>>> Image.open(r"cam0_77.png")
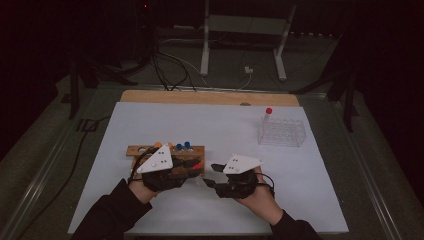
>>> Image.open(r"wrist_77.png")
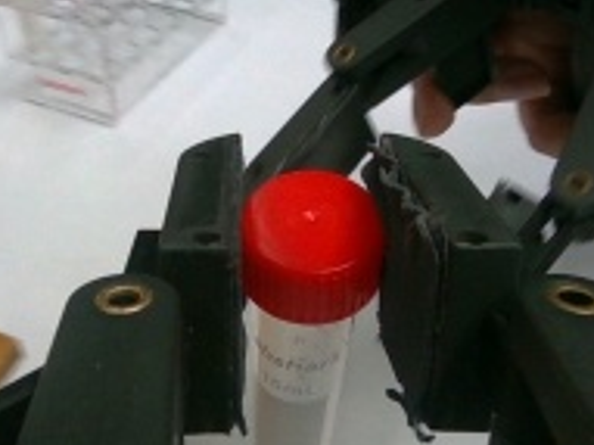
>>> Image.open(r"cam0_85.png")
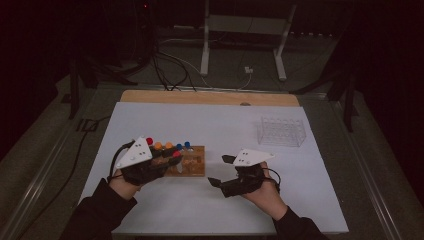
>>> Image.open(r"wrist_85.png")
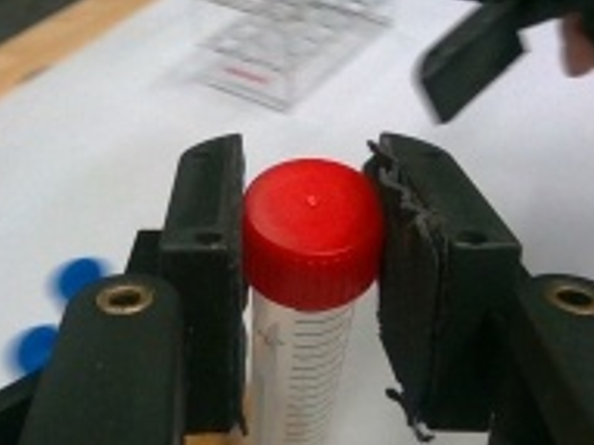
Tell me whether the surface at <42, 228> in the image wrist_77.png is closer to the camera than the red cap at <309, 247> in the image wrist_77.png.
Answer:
no
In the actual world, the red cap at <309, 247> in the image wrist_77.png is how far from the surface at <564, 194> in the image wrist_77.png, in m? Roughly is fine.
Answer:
approximately 0.07 m
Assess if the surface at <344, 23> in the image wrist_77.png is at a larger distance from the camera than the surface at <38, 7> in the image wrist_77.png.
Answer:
no
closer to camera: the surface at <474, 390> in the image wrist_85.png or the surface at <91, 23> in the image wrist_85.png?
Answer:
the surface at <474, 390> in the image wrist_85.png
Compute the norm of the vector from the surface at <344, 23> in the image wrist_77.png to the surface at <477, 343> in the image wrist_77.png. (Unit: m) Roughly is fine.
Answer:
approximately 0.13 m
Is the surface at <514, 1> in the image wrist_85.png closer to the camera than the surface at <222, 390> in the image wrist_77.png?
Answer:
no
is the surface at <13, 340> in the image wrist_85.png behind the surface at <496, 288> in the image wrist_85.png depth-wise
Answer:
yes
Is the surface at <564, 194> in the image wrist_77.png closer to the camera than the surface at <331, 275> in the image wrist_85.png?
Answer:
no
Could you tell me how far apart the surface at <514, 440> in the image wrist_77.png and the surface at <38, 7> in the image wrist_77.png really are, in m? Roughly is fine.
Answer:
approximately 0.39 m
